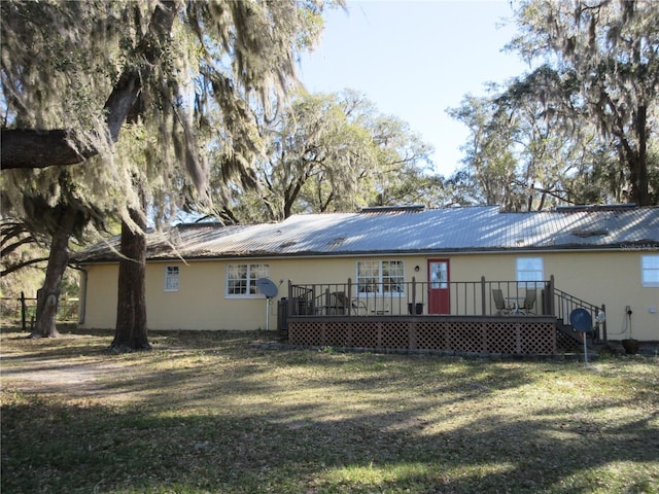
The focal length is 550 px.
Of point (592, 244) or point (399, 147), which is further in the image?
point (399, 147)

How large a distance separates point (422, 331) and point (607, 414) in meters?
6.17

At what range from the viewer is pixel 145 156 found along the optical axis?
34.5 feet

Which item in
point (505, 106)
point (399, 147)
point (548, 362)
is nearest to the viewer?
point (548, 362)

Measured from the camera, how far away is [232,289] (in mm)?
17781

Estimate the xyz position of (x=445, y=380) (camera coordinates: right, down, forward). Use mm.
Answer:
(1957, 2253, 9219)

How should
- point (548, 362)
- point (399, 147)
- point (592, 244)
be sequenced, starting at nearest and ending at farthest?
point (548, 362), point (592, 244), point (399, 147)

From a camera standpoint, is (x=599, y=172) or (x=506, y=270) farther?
(x=599, y=172)

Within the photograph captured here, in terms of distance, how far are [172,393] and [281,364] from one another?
314 cm

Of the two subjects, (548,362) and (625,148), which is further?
(625,148)

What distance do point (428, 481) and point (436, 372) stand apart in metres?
5.58

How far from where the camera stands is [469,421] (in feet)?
21.2

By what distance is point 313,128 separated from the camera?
25.5m

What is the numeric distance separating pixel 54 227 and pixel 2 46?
11.0m

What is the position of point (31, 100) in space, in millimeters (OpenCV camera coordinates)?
(-3622, -1783, 6629)

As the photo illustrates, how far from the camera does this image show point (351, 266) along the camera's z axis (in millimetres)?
16562

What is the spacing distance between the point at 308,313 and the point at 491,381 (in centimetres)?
633

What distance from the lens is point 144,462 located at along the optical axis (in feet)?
16.2

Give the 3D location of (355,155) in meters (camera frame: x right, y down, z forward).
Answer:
(1.26, -4.37, 26.14)

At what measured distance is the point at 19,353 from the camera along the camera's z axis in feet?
41.2

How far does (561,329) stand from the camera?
1270 cm

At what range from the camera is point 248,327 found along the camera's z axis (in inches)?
684

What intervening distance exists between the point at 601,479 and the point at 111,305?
17.7 meters
